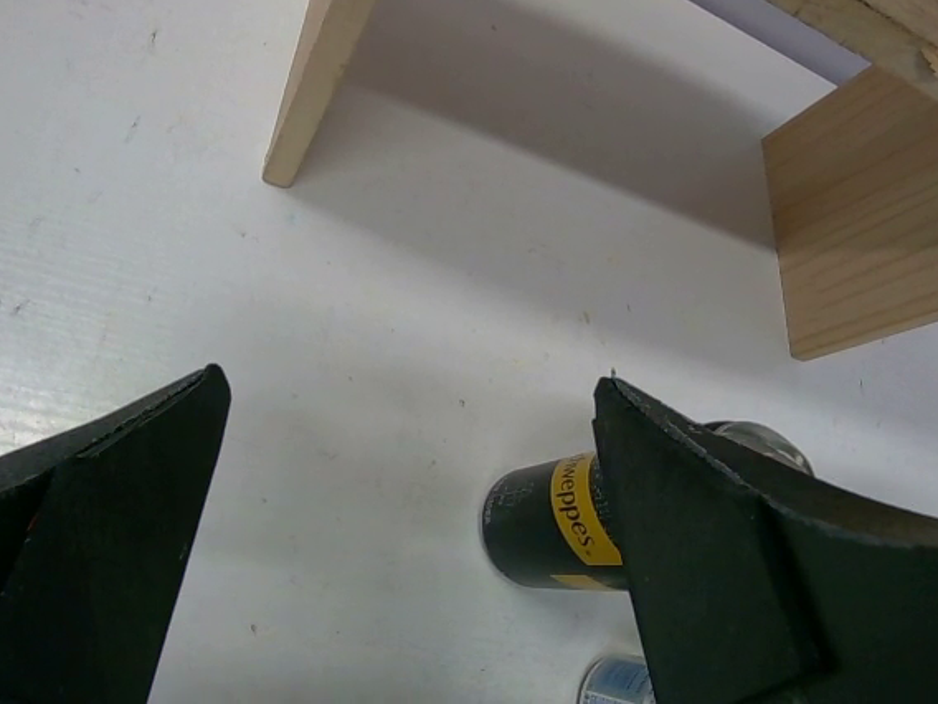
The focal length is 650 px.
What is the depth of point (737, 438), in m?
0.210
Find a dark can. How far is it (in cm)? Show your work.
Pixel: (544, 518)
Opposite edges: (535, 466), (560, 587)
Span in pixels = √((560 - 535)² + (587 - 466)²) = 124 px
Physical span ≈ 5.2 cm
Distance from the camera = focal length · physical span / span in pixels = 650 · 5.2 / 124 = 27.3 cm
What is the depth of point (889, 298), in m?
0.411
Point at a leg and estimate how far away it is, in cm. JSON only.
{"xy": [867, 167], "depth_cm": 44.4}
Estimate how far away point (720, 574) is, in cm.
8.4
